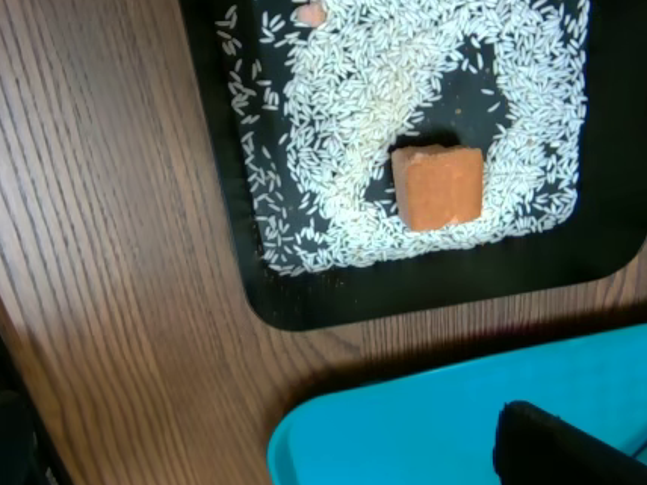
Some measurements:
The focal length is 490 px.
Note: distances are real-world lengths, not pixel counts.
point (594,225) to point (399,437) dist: 172 millimetres.
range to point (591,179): 267 millimetres.
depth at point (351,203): 254 millimetres.
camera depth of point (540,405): 331 millimetres.
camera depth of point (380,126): 240 millimetres.
